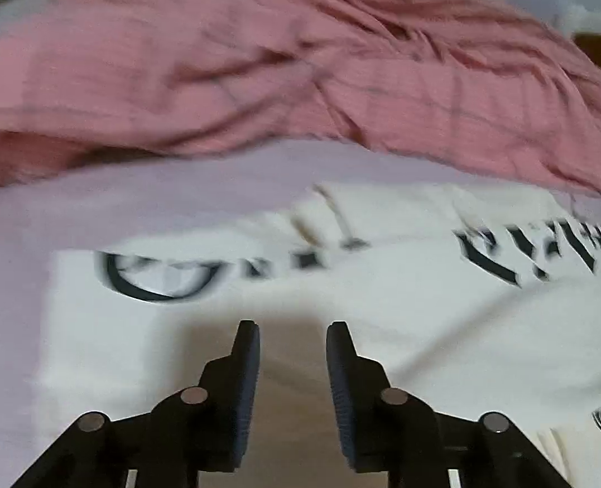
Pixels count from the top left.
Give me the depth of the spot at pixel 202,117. 13.2 inches
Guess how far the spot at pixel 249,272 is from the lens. 8.8 inches
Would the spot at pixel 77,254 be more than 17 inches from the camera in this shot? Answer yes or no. No
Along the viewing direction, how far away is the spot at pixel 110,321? 7.0 inches
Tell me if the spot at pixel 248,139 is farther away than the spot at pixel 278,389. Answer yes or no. Yes
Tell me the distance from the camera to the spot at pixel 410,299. 7.3 inches
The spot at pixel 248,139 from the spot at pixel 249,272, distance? 7.9 inches
